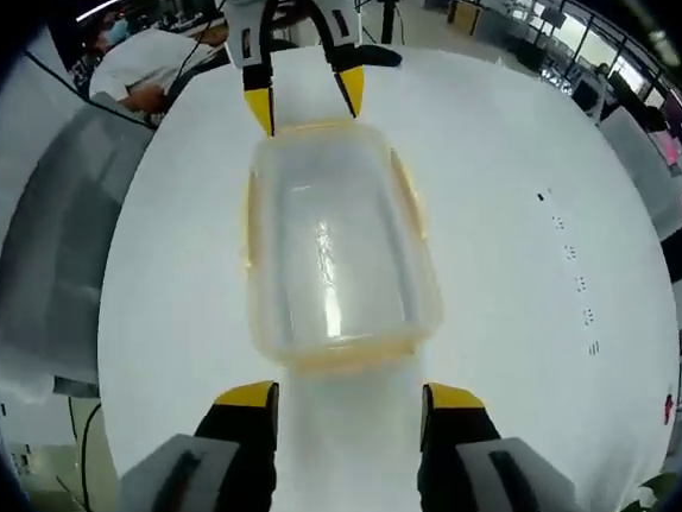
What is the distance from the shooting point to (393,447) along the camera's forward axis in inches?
6.16

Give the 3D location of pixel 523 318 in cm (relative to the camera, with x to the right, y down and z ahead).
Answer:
(18.0, 6.1, 19.3)

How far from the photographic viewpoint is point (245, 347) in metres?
0.193

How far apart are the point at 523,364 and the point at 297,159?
0.325 m

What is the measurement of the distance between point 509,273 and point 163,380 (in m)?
0.362

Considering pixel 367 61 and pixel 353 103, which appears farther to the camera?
pixel 367 61

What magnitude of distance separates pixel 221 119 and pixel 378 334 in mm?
379

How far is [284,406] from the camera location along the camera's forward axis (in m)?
0.173

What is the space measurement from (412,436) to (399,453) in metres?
0.018

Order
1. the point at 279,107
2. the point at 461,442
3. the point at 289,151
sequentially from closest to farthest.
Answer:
the point at 461,442 < the point at 289,151 < the point at 279,107

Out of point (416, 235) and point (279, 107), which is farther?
point (279, 107)

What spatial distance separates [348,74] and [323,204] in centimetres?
12.9

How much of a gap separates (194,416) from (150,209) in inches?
10.11

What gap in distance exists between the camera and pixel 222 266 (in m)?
0.223

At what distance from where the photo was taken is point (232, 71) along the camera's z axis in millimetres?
406

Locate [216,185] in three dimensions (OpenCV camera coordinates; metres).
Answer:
(-0.147, -0.084, 0.263)

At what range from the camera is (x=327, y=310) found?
0.673 feet

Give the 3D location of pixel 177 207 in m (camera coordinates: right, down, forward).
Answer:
(-0.200, -0.061, 0.255)

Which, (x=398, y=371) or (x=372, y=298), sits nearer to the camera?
(x=398, y=371)

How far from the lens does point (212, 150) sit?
0.291 metres

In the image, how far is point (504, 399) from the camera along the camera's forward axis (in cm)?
16.4

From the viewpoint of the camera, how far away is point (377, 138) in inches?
11.22

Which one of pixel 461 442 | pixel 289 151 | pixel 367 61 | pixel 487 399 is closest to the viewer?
pixel 461 442
